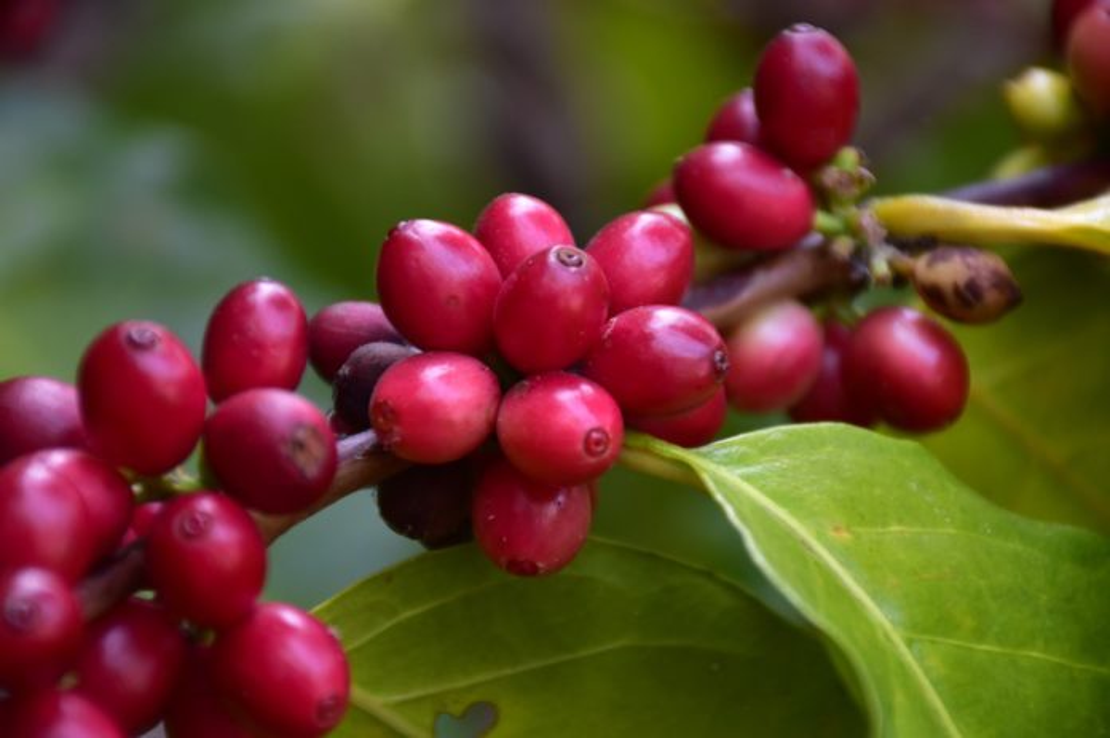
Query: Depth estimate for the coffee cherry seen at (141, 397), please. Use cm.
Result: 24.9
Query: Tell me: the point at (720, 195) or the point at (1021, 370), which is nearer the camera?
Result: point at (720, 195)
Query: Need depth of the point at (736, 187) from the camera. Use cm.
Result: 29.6
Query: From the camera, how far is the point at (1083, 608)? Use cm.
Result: 28.4
